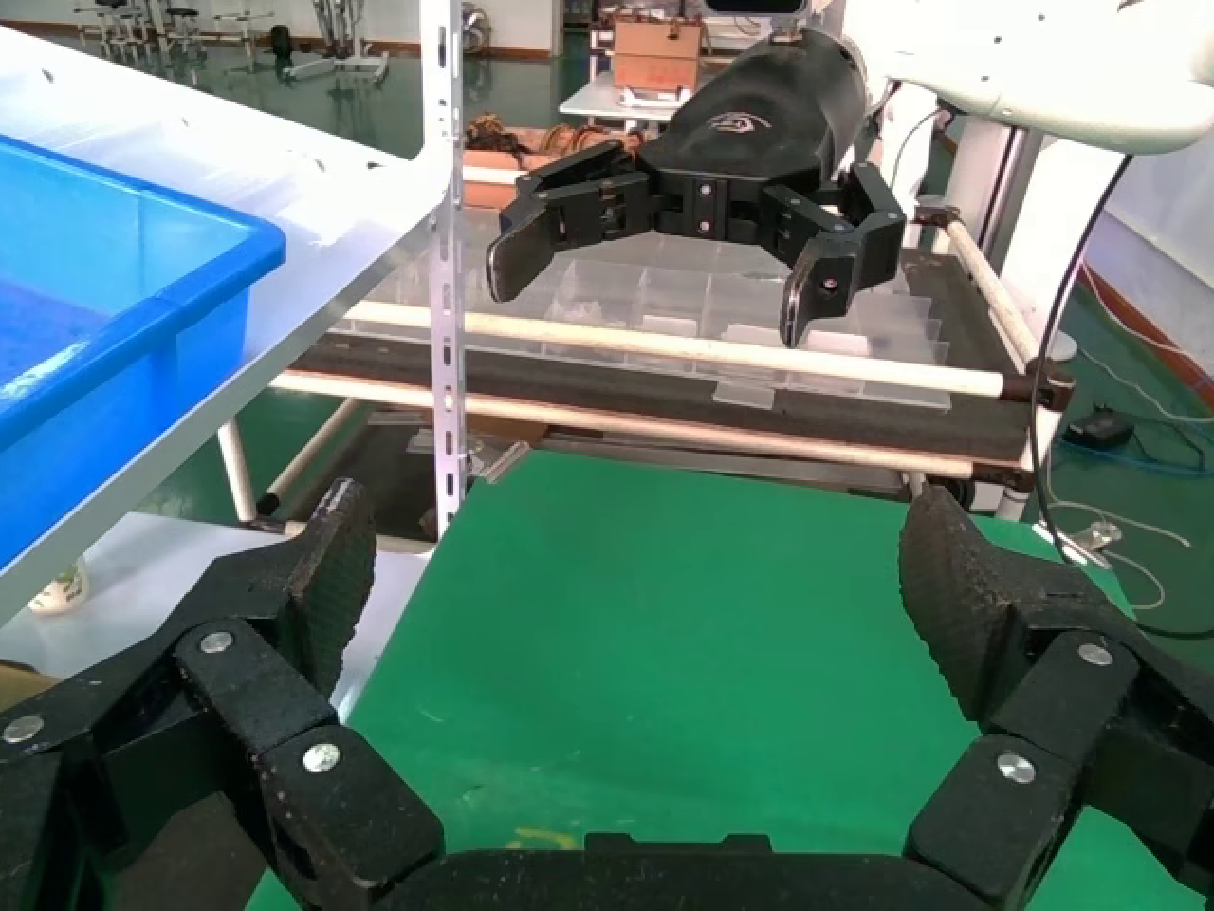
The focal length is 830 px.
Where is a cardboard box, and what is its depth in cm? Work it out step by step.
Location: (653, 46)
Edges: (613, 54), (698, 58)
Size in the image = √((698 - 613)² + (58 - 54)²) = 85 px
Physical size ≈ 30.6 cm
Depth = focal length × physical size / size in the image = 830 × 30.6 / 85 = 298.8 cm
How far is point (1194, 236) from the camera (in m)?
2.738
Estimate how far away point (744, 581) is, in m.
0.701
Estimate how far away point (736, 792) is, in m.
0.523
